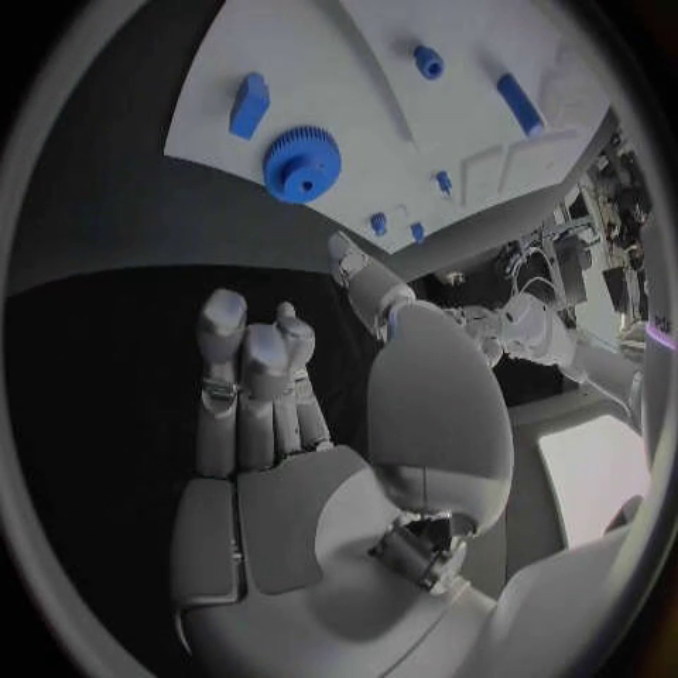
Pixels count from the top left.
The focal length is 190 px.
Operator: How far does pixel x=274, y=201 lie from the point of view of this shot (millimeters)?
Robot: ~165 mm
Operator: Looking at this photo, would you say pixel x=215, y=232 is nearer to the camera than pixel x=341, y=139? Write 1 for yes and 0 for no.
Robot: 0
Operator: What's the z-distance of pixel x=311, y=206 from the camera (millimeters)?
Robot: ~186 mm
